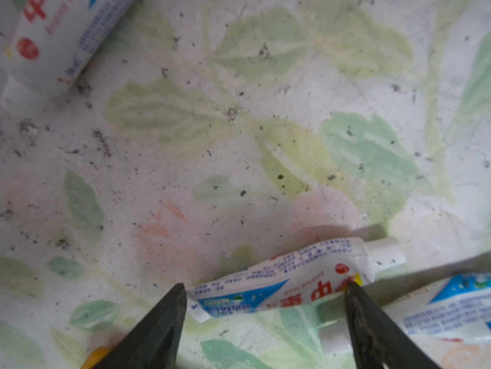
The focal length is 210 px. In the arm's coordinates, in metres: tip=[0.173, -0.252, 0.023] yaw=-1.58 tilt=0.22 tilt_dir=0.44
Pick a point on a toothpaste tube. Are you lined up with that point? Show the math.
Toothpaste tube: at (282, 280)
Where the gripper would land: (268, 295)
Gap right in the image ~ 0.007 m
Gap up in the image ~ 0.008 m
Image right, in the arm's axes = (cos(yaw), sin(yaw)) = (cos(-1.58), sin(-1.58)) = (-0.009, -1.000)
Image up, in the arm's axes = (-sin(yaw), cos(yaw)) = (1.000, -0.009)
Move = gap right * image right + gap up * image up = 0.007 * (-0.009, -1.000) + 0.008 * (1.000, -0.009) = (0.008, -0.007) m
Goal = tip + move = (0.173, -0.252) + (0.008, -0.007) = (0.181, -0.259) m
Distance to move = sqrt(0.008**2 + (-0.007)**2) = 0.011 m
Lined up (within 0.02 m)? 0.011 < 0.02, so yes
